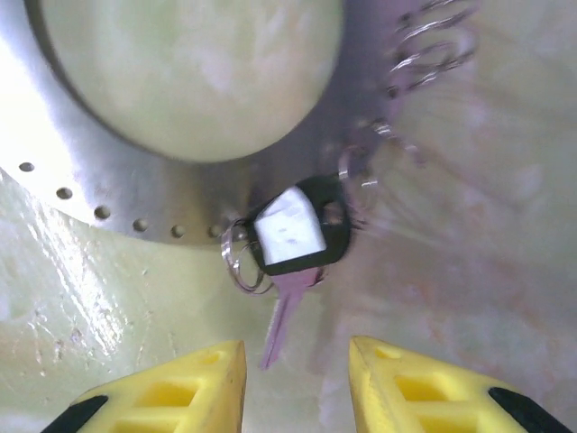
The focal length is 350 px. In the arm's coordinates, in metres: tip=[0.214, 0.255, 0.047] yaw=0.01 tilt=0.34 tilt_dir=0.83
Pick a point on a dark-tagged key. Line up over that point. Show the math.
Dark-tagged key: at (293, 233)
Where the gripper would land: (273, 300)
Gap right in the picture ≈ 0.002 m
Gap up in the picture ≈ 0.030 m
Picture right, in the arm's axes = (cos(yaw), sin(yaw)) = (cos(0.01), sin(0.01)) = (1.000, 0.010)
Picture up, in the arm's axes = (-sin(yaw), cos(yaw)) = (-0.010, 1.000)
Move = gap right * picture right + gap up * picture up = 0.002 * (1.000, 0.010) + 0.030 * (-0.010, 1.000) = (0.002, 0.030) m
Target = tip + move = (0.214, 0.255) + (0.002, 0.030) = (0.216, 0.285) m
Length of the move = sqrt(0.002^2 + 0.030^2) = 0.030 m
Already lined up (within 0.02 m)? 0.030 >= 0.02, so no
